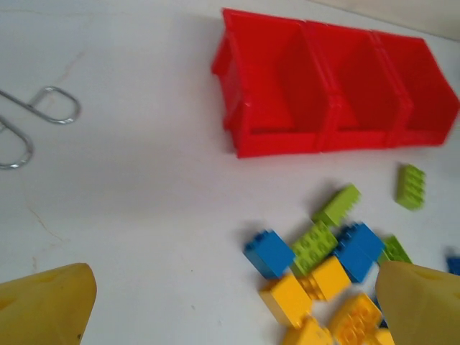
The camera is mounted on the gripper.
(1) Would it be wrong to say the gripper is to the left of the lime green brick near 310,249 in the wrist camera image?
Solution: no
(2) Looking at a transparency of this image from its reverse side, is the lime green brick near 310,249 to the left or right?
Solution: left
